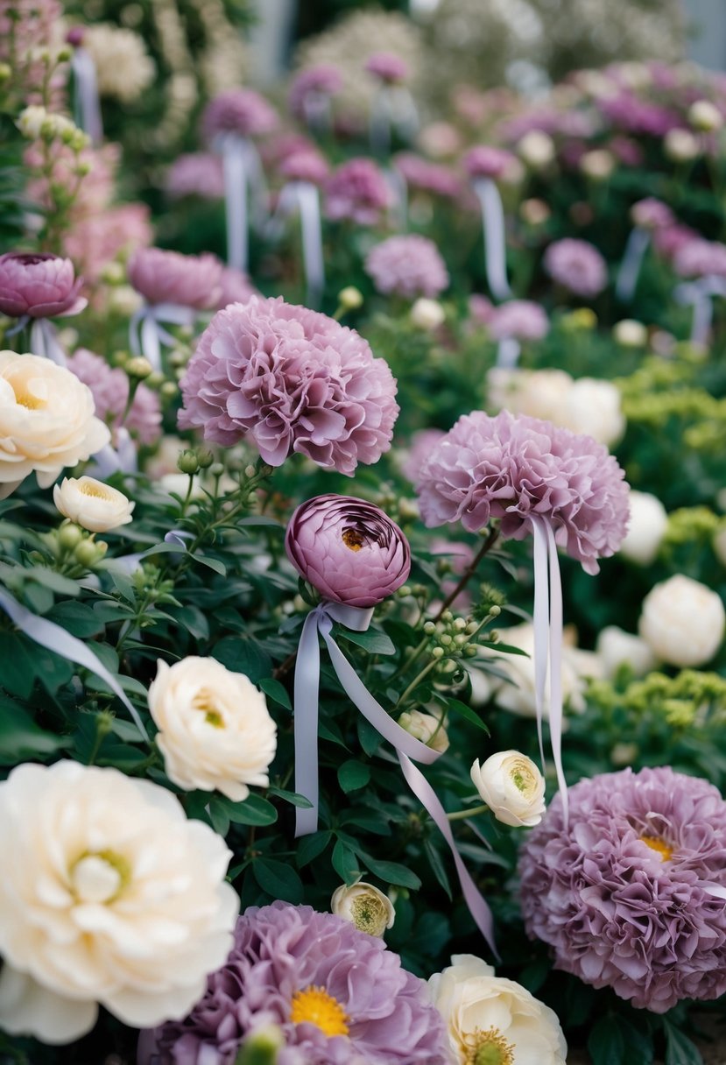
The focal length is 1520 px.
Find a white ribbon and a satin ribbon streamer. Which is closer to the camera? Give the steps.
White ribbon: at (493, 236), depth ≈ 196.7 cm
Satin ribbon streamer: at (378, 721), depth ≈ 88.7 cm
Comparison: 88.7 < 196.7
Closer: satin ribbon streamer
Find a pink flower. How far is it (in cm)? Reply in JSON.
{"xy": [290, 387], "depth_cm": 87.6}
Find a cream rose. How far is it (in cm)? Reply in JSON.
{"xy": [212, 728], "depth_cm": 75.2}
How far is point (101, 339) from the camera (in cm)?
142.5
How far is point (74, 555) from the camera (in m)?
0.83
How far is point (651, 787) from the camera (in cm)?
99.1
